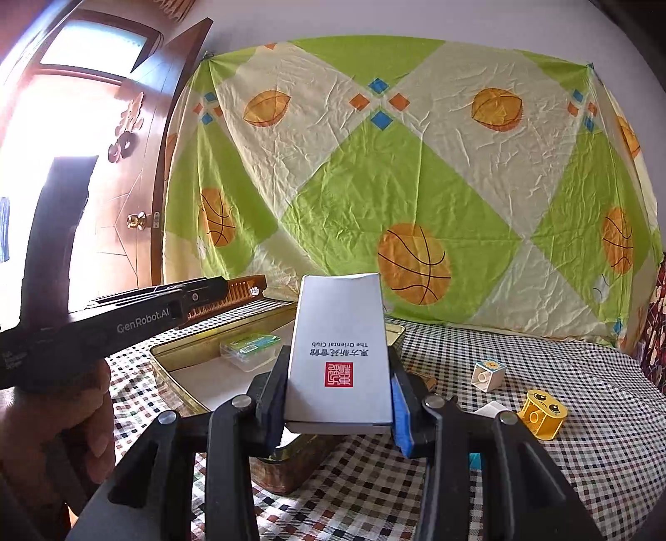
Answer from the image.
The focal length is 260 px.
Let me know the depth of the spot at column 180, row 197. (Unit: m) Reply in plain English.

0.650 m from the camera.

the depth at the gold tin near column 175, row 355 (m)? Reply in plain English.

That's 0.247 m.

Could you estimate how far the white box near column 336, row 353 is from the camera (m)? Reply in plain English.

Around 0.101 m.

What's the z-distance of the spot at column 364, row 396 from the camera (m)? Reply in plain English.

Roughly 0.089 m.

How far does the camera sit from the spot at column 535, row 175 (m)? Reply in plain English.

0.379 m, roughly.

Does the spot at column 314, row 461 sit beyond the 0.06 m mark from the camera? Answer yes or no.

Yes

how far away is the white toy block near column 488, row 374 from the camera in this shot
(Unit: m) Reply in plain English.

I'd say 0.273 m.

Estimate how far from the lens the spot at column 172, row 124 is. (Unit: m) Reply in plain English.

Roughly 0.599 m.

